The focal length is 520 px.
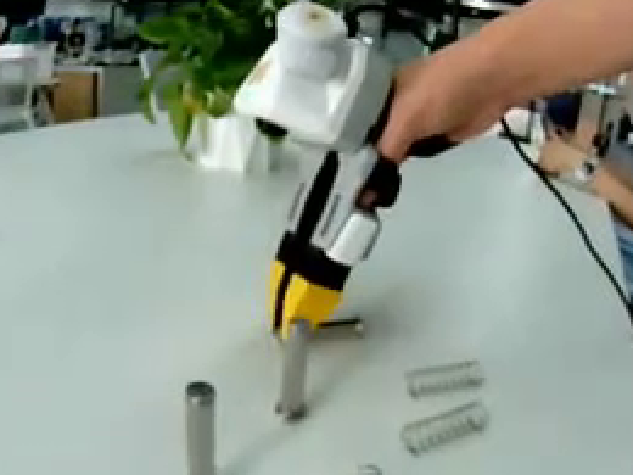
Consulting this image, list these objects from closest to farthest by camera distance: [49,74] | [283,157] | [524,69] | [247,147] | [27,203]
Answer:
[524,69] < [27,203] < [247,147] < [283,157] < [49,74]

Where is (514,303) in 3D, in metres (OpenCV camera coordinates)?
(0.183, 0.058, 0.447)

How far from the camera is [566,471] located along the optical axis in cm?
24.1

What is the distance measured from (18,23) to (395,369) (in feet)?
14.465

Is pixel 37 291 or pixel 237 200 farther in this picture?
pixel 237 200

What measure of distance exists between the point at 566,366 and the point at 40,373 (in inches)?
14.44

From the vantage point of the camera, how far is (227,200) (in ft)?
2.080

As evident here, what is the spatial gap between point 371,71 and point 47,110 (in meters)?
3.936

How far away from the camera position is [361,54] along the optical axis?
28.0cm

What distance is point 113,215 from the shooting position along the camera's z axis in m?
0.538

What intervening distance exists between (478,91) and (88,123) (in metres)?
1.102

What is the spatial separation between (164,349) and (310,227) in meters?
0.124

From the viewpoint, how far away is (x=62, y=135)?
995mm

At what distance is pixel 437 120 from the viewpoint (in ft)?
0.968

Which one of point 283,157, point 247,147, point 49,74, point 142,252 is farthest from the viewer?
point 49,74

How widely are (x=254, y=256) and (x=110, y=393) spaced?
9.03 inches

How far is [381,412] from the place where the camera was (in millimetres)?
281

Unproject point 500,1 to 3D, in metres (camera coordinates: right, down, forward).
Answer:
(2.269, -2.974, 5.642)

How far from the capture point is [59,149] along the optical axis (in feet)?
2.797

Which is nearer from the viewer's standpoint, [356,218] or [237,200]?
[356,218]

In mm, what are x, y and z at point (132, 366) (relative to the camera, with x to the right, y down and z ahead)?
(-112, 77, 292)

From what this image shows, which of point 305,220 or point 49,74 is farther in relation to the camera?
point 49,74

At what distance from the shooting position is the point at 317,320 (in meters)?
0.321
